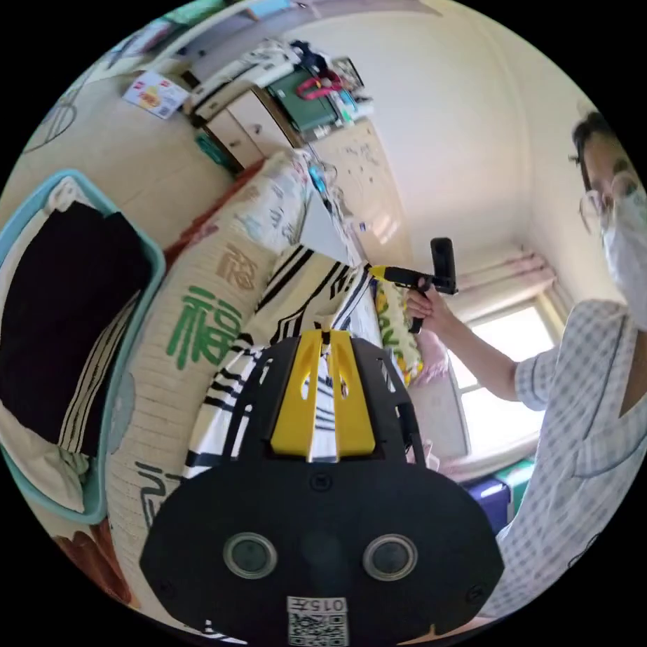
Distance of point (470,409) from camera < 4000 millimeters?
yes

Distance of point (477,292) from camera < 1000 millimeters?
no

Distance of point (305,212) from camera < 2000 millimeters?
yes

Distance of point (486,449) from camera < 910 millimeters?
no

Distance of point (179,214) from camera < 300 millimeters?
no

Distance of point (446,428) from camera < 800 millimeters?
no

